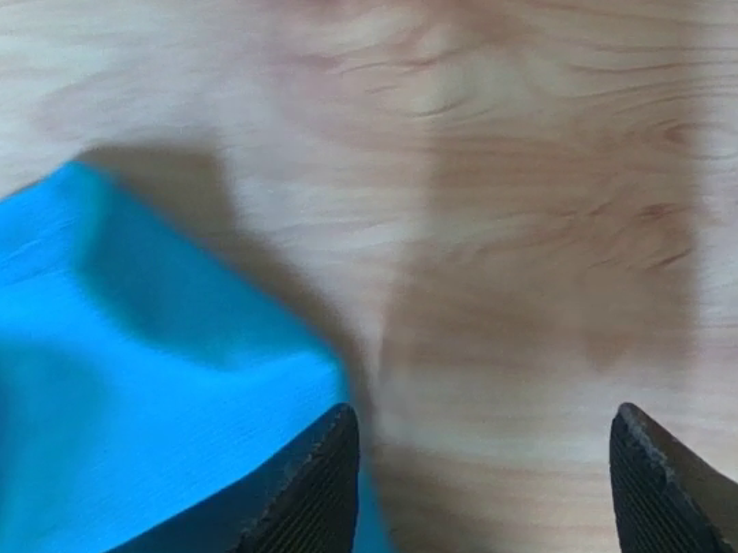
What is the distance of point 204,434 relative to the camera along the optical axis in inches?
6.64

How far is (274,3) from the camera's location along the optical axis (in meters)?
0.14

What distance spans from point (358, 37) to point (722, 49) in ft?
0.19

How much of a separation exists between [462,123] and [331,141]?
0.02 meters

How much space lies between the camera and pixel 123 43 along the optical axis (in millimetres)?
146

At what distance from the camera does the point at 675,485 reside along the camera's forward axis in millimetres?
94

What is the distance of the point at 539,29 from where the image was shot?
135 mm

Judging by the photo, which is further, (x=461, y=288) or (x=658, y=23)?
(x=461, y=288)

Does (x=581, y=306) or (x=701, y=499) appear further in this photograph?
(x=581, y=306)

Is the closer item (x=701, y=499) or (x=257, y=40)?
(x=701, y=499)

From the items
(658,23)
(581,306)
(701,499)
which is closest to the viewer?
(701,499)

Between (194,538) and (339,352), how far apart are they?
76 millimetres

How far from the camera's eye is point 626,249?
0.15 metres

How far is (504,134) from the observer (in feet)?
0.47

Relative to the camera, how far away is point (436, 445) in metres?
0.17

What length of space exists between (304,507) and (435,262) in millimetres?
59

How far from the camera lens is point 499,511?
6.78 inches

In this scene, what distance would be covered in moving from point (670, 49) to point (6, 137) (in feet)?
0.36

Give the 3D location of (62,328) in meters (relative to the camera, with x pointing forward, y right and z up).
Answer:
(0.161, -0.052, -0.009)

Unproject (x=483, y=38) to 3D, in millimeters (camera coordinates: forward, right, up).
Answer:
(137, 18, 37)

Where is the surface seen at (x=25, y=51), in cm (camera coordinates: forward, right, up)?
(14.9, -5.3, 3.6)

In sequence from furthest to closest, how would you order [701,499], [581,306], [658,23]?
[581,306] → [658,23] → [701,499]
